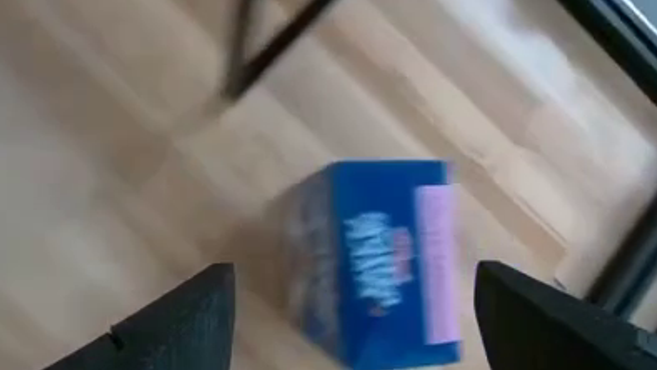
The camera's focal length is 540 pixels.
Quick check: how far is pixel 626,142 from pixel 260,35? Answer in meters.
0.251 m
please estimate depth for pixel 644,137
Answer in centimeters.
37.1 cm
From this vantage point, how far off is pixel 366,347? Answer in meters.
0.181 m
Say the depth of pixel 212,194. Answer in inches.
11.5 in
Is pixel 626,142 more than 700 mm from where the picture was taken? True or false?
false
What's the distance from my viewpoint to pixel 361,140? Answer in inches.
12.5 in
